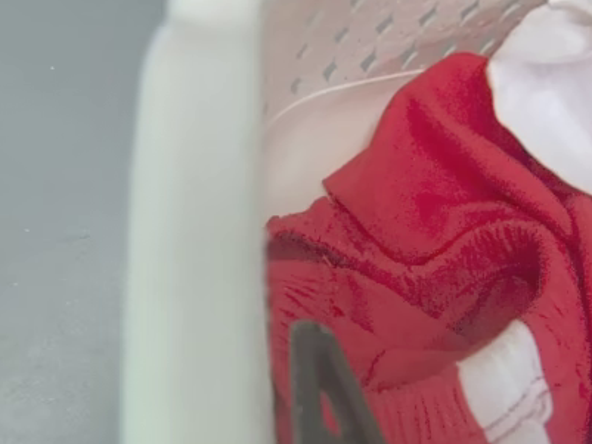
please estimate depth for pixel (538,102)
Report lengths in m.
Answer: 0.220 m.
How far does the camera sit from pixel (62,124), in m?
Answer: 0.381 m.
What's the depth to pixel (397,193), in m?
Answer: 0.213 m.
